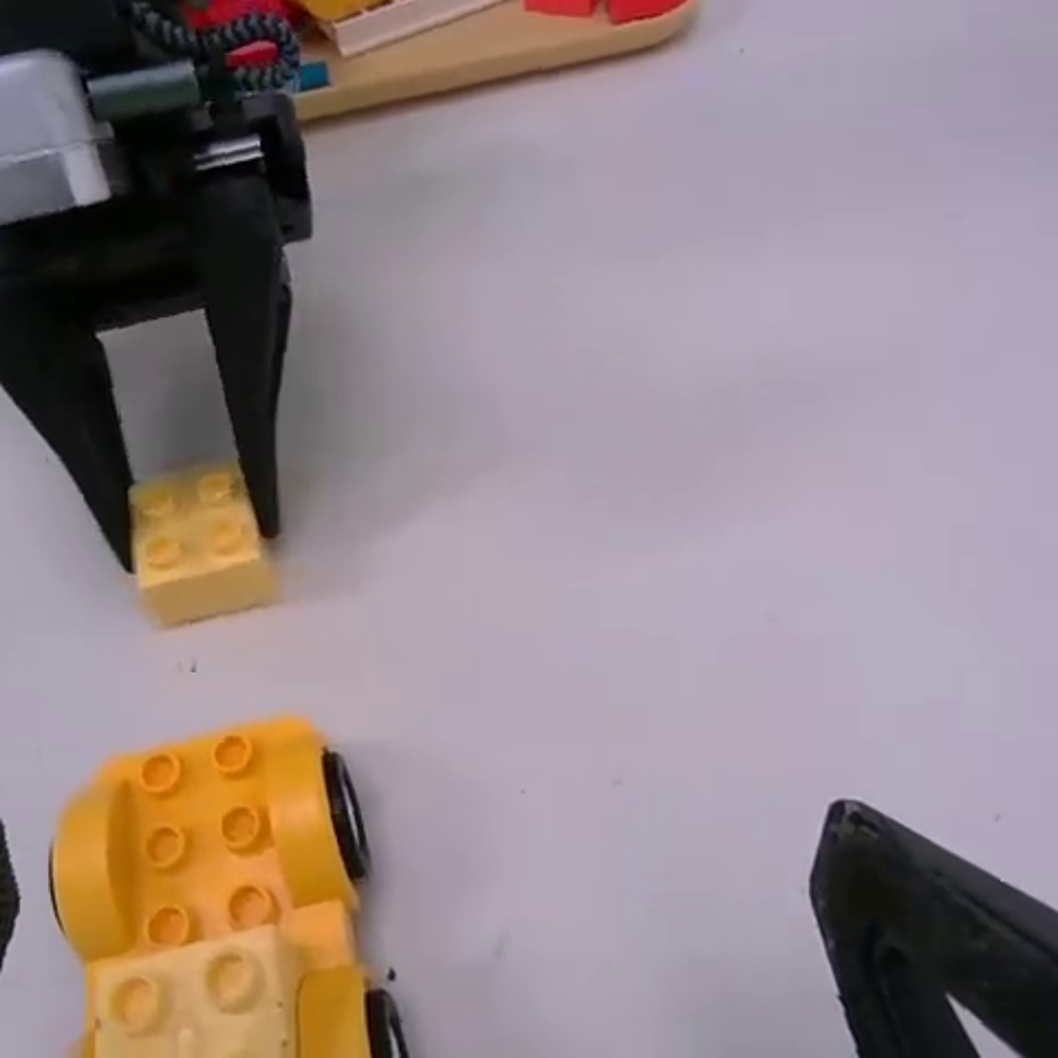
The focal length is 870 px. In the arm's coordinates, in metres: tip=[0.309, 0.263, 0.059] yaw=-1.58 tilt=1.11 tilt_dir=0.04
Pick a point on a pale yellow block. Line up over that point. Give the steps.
Pale yellow block: at (192, 1006)
Spot straight below the gripper: (470, 1008)
Gap right in the picture ≈ -0.044 m
Gap up in the picture ≈ -0.004 m
Picture right, in the arm's axes = (cos(yaw), sin(yaw)) = (cos(-1.58), sin(-1.58)) = (-0.009, -1.000)
Picture up, in the arm's axes = (-sin(yaw), cos(yaw)) = (1.000, -0.009)
Move = gap right × picture right + gap up × picture up = -0.044 × (-0.009, -1.000) + (-0.004) × (1.000, -0.009) = (-0.004, 0.044) m
Target = tip + move = (0.309, 0.263) + (-0.004, 0.044) = (0.305, 0.307) m
Length of the move = √((-0.004)² + 0.044²) = 0.044 m
Lined up already (within 0.02 m)? 0.044 ≥ 0.02, so no
